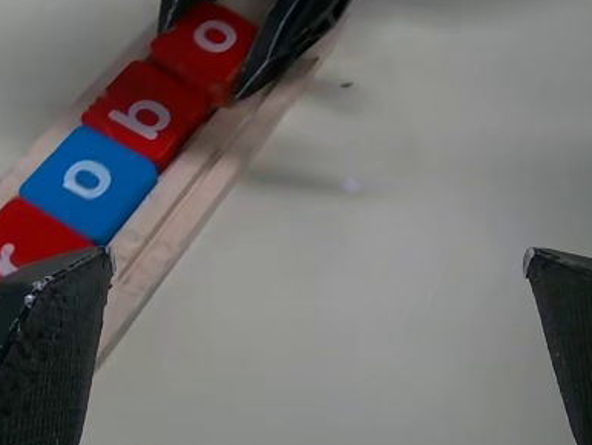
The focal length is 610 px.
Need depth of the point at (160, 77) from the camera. That's 20.2 centimeters.
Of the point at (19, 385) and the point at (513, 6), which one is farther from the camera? The point at (513, 6).
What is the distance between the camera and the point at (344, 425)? Maybe 16.4 centimeters.
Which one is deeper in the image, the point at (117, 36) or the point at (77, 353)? The point at (117, 36).
